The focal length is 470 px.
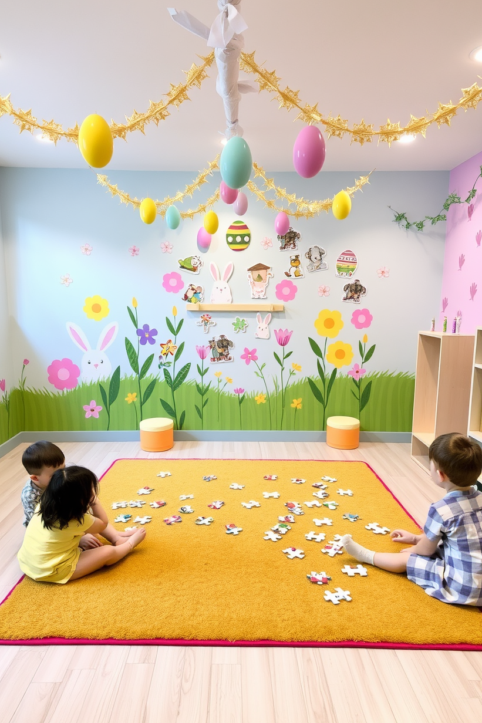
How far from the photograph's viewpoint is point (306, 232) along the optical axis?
14.5 ft

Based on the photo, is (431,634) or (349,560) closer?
(431,634)

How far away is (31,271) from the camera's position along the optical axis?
14.4 ft

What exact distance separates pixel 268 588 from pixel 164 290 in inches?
117

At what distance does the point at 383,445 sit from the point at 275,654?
2965 millimetres

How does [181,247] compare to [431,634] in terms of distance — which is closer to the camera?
[431,634]

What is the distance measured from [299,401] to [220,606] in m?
2.68

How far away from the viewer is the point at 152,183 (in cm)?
435

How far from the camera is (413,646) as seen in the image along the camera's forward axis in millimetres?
1908

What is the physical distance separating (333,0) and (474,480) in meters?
2.10

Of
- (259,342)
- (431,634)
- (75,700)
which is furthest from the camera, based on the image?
(259,342)

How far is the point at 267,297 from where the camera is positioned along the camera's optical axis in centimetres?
449

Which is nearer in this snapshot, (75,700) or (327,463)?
(75,700)

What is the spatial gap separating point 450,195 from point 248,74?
2633 millimetres

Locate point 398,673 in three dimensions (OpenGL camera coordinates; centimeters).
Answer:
(59, -117, -178)

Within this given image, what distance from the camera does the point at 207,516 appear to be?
2958 mm

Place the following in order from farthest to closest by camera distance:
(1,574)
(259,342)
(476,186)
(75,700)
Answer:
1. (259,342)
2. (476,186)
3. (1,574)
4. (75,700)

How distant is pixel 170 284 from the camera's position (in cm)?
446

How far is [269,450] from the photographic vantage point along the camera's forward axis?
4.31 meters

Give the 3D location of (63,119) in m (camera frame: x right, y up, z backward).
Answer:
(-1.18, 1.60, -3.07)

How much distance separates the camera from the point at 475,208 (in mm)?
3800

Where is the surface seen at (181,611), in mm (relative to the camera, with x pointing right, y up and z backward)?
(-261, -1100, -2079)

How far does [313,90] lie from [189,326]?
2405mm
